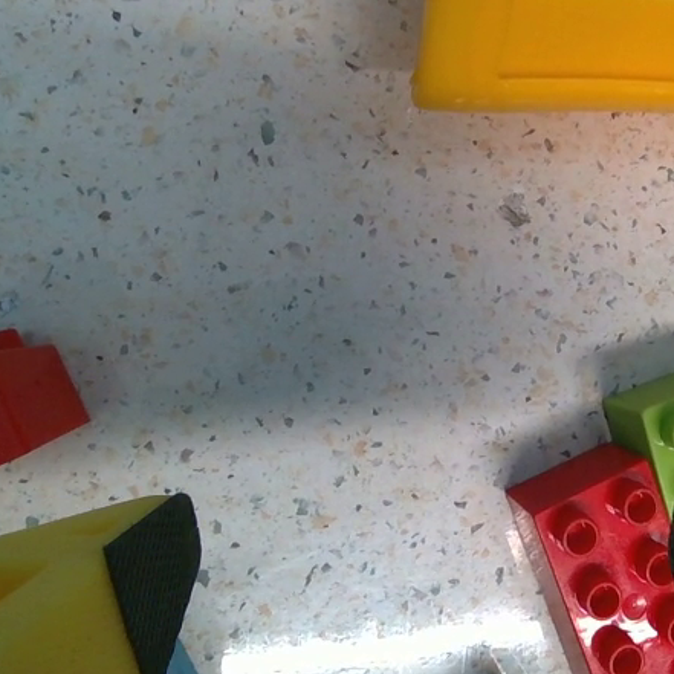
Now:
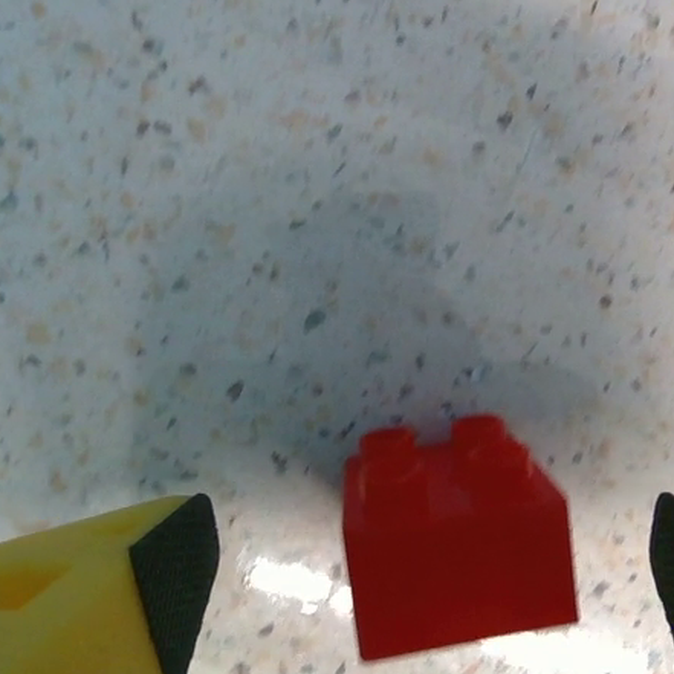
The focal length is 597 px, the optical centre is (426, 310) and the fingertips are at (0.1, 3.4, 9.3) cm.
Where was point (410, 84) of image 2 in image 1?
out of view
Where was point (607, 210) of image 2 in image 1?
[80, 142]
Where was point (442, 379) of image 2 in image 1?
out of view
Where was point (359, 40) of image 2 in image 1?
out of view
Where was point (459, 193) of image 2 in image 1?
out of view
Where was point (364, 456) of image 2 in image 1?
out of view
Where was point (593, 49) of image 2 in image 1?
[23, 18]
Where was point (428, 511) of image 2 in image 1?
out of view
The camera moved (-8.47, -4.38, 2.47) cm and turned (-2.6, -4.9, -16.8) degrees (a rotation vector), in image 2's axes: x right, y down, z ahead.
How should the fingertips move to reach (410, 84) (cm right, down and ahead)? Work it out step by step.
Match in image 1: out of view, so can't triangulate
Estimated depth: about 10.4 cm
Right of the camera = (x - centre x) * depth / focal length = (410 - 426) * 10.4 / 597 = -0.3 cm
Down from the camera = (y - centre y) * depth / focal length = (84 - 310) * 10.4 / 597 = -3.9 cm
Offset = (right, down, depth) - fingertips = (-0.3, -3.9, 10.4) - (0.1, 3.4, 9.3) = (-0.4, -7.3, 1.1) cm
Between the fingers? no
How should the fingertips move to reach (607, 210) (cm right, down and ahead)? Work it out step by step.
Match in image 1: (80, 142)
Lens distortion: small
With the camera's turn undone = (80, 142) rotated by (2.6, 4.9, 16.8) degrees = (204, 36)
Disparity in x = 204 - 607 = -403 px
Pixels from centre = 204 - 426 = -222 px
Depth = (focal length * move right - pixels from centre * move ahead) / disparity = (597 * (-8.47) - (-222) * 2.47) / (-403) = (-5056.59 - (-548.34)) / (-403) = -4508.25 / (-403) = 11.2 cm
Right of the camera = (x - centre x) * depth / focal length = (607 - 426) * 11.2 / 597 = 3.4 cm
Down from the camera = (y - centre y) * depth / focal length = (210 - 310) * 11.2 / 597 = -1.9 cm
Offset = (right, down, depth) - fingertips = (3.4, -1.9, 11.2) - (0.1, 3.4, 9.3) = (3.3, -5.3, 1.9) cm
Between the fingers? no
